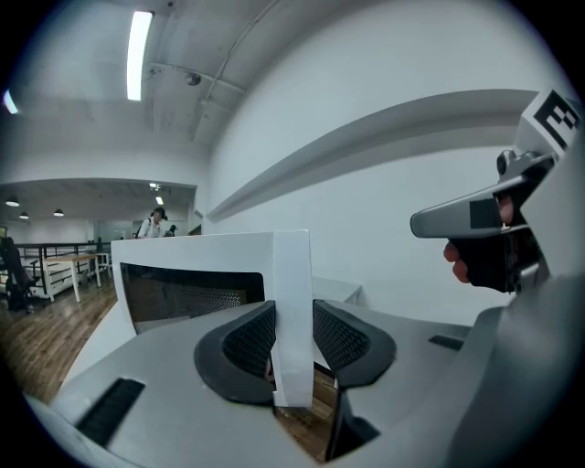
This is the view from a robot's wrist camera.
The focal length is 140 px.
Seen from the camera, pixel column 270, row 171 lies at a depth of 90.6 centimetres.
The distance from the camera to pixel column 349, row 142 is 59.6 centimetres.
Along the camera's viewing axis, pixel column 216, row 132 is 207.7 centimetres out.
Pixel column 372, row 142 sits 53.9 centimetres from the camera.
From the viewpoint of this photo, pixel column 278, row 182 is 103.5 centimetres away.
